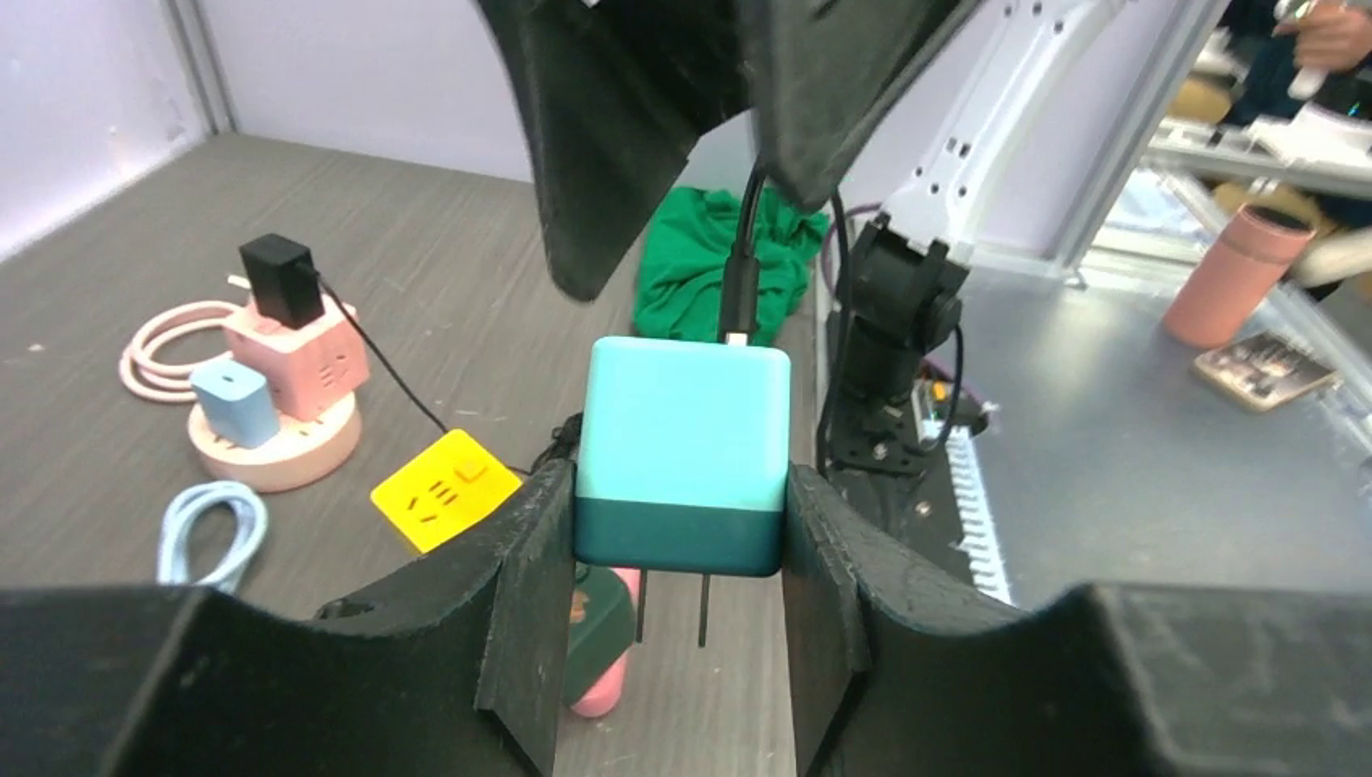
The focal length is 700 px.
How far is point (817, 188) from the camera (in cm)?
12.0
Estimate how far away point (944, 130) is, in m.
0.480
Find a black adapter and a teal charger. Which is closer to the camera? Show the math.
Black adapter: pixel (279, 263), depth ≈ 41.1 cm
Teal charger: pixel (683, 462), depth ≈ 13.3 cm
Depths: 13.3 < 41.1
Closer to the camera: teal charger
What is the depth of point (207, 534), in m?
0.424
